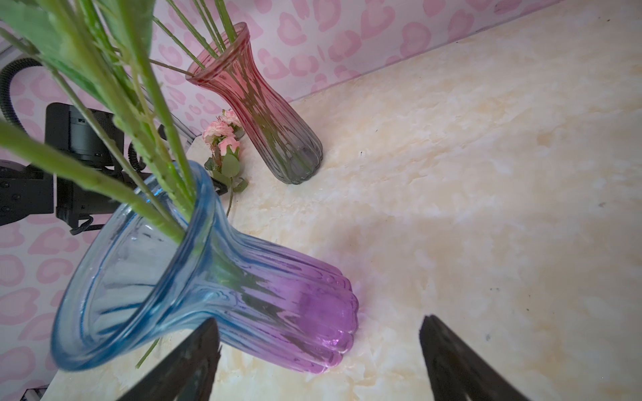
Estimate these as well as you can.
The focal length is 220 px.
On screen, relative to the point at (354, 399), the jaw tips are higher.
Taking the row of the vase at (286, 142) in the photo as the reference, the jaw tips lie below it.
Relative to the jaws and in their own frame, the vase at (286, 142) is 4.7 centimetres to the left, 0.5 centimetres up and 29.3 centimetres forward.
